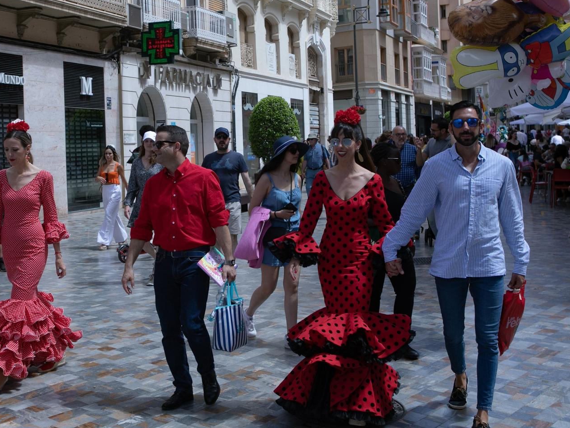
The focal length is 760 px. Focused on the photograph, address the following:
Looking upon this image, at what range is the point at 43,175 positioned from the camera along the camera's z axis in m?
5.63

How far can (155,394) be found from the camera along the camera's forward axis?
5132 millimetres

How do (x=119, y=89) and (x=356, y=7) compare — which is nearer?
(x=119, y=89)

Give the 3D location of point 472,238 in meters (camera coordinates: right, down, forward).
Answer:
(1.03, 0.14, 4.24)

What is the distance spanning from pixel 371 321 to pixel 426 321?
9.30 feet

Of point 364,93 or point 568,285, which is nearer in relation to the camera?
point 568,285

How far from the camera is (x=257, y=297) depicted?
250 inches

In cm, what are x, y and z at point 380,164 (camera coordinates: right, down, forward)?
(82, -42, 650)

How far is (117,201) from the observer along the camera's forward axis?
39.3 ft

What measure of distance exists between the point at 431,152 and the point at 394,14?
3674cm

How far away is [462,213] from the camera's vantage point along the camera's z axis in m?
4.28

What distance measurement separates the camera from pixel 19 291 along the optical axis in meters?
5.43

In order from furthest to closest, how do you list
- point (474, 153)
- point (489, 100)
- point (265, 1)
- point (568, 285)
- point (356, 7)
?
point (356, 7)
point (265, 1)
point (489, 100)
point (568, 285)
point (474, 153)

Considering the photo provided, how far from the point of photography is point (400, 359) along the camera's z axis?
582 centimetres

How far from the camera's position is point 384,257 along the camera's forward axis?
175 inches

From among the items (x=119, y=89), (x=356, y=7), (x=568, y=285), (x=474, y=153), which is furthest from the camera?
(x=356, y=7)

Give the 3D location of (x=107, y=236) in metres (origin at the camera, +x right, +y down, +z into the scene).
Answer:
(-2.94, 0.38, 12.48)

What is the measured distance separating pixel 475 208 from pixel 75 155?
15.8 m

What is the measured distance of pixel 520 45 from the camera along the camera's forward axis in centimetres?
918

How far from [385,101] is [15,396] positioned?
41.0 meters

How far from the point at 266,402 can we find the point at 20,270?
2037 mm

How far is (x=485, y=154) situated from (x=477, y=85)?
19.5ft
